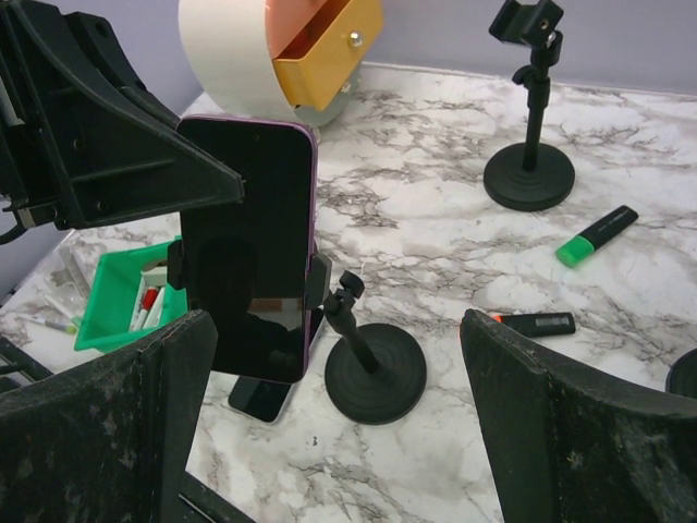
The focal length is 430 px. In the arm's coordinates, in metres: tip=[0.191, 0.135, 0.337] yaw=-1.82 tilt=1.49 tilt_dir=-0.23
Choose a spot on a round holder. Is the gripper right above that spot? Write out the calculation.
Round holder: at (378, 398)
Where the gripper would land: (426, 475)
Gap right in the picture ≈ -0.041 m
Gap up in the picture ≈ 0.073 m
Picture right, in the arm's axes = (cos(yaw), sin(yaw)) = (cos(-1.82), sin(-1.82)) = (-0.247, -0.969)
Picture up, in the arm's axes = (-sin(yaw), cos(yaw)) = (0.969, -0.247)
Move = gap right × picture right + gap up × picture up = -0.041 × (-0.247, -0.969) + 0.073 × (0.969, -0.247) = (0.081, 0.022) m
New position = tip + move = (0.191, 0.135) + (0.081, 0.022) = (0.272, 0.157) m
Distance to move = √(0.081² + 0.022²) = 0.084 m
Lined up (within 0.02 m)? 0.084 ≥ 0.02, so no
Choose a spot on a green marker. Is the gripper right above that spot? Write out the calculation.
Green marker: at (582, 245)
Where the gripper would land: (426, 475)
Gap right in the picture ≈ 0.202 m
Gap up in the picture ≈ 0.223 m
Picture right, in the arm's axes = (cos(yaw), sin(yaw)) = (cos(-1.82), sin(-1.82)) = (-0.247, -0.969)
Picture up, in the arm's axes = (-sin(yaw), cos(yaw)) = (0.969, -0.247)
Move = gap right × picture right + gap up × picture up = 0.202 × (-0.247, -0.969) + 0.223 × (0.969, -0.247) = (0.166, -0.251) m
New position = tip + move = (0.191, 0.135) + (0.166, -0.251) = (0.357, -0.116) m
Distance to move = √(0.166² + (-0.251)²) = 0.301 m
Lined up (within 0.02 m)? 0.301 ≥ 0.02, so no
